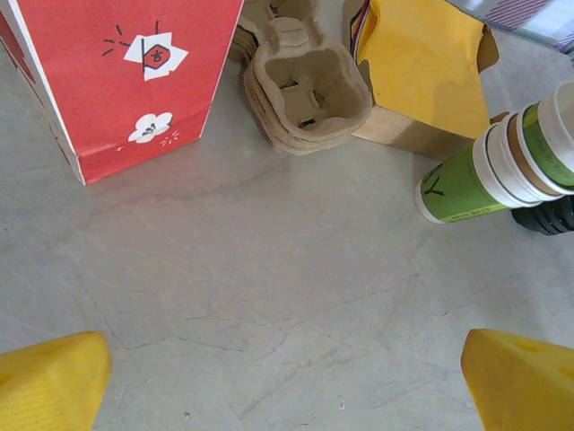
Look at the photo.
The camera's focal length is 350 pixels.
> Check whether point <33, 218> lies at a greater depth than point <296, 371>.
no
> Find the distance between the worktop located at <269, 269> and the camera. Roughly is fine.
Close to 0.33 m.
> In this image, which is closer: point <542, 259> or point <357, 87>?
Point <357, 87> is in front.
> Pick the farther one: point <184, 340> or point <389, 131>.
Point <389, 131>, I'd say.
> Calculate the distance from point <184, 340> to the worktop located at <269, 269>. Roughly is fine.
The distance is about 0.10 m.
> Estimate, in the real 3D scene, the distance from point <389, 131> to point <33, 218>. Roughly is fine.
Looks like 0.35 m.
